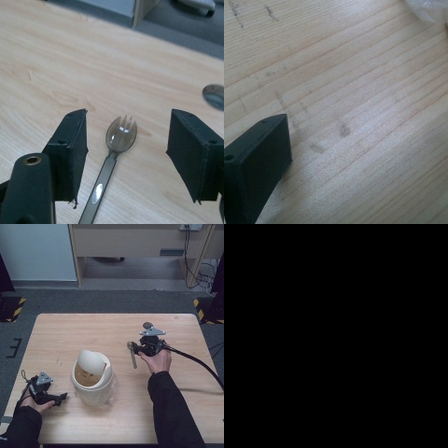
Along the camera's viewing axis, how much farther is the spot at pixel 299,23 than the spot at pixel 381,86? Looks like 2.3cm.
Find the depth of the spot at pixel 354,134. 11.2cm, roughly.
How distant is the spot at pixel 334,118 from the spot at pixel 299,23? roughly 7.6cm
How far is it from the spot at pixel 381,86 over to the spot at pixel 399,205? Around 6.7cm, point to point.
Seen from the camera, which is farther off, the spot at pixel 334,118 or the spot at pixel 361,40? That's the spot at pixel 361,40.
